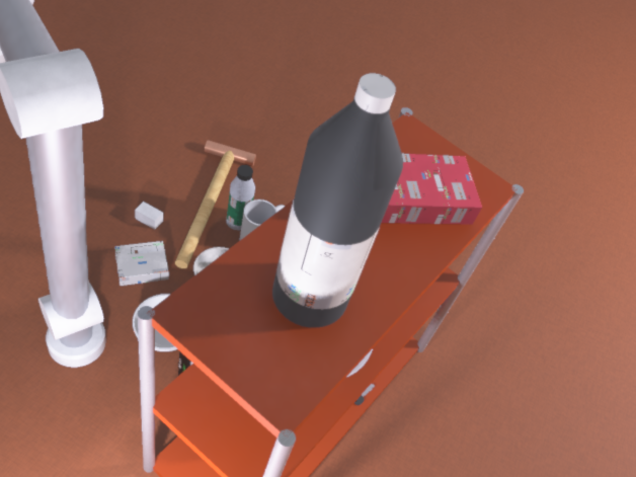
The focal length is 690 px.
As seen in the photo, which lies farther from the camera: the block near x=149, y=215 or the bottle near x=338, y=207?
block

As seen in the photo, which lies farther from the camera: the point at x=59, y=149 or the point at x=201, y=117?
point at x=201, y=117

As seen in the photo, which lies farther from the camera: the point at x=134, y=326 or the point at x=1, y=22?
point at x=134, y=326

As seen in the photo, which lies farther from the camera: the point at x=250, y=76 or the point at x=542, y=338?
point at x=250, y=76

Tell me the distance from the viewpoint to the box near x=141, y=262. Use feet.
4.3

Find the distance between the box near x=141, y=262 and the bottle near x=338, y=207. Use feet.
2.6

